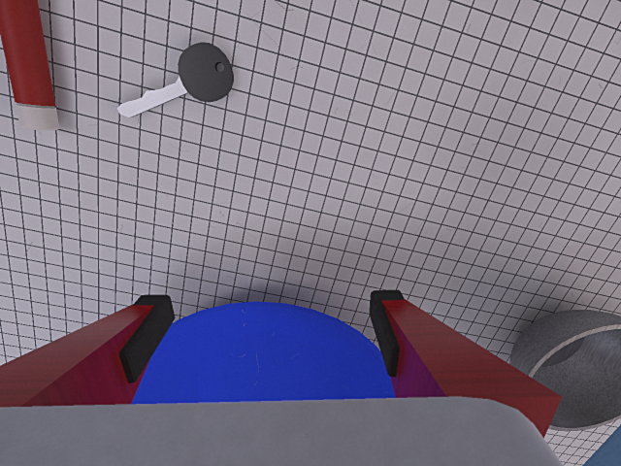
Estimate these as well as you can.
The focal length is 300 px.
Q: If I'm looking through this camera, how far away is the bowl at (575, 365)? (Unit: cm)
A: Its depth is about 20.5 cm.
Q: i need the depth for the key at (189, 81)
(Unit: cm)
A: 13.7 cm.
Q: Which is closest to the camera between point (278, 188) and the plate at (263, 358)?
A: Point (278, 188) sits closer.
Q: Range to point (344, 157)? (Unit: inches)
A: The camera is 6.1 in from point (344, 157).
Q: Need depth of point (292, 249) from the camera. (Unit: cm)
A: Somewhere near 17.5 cm.
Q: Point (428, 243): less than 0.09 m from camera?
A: nope
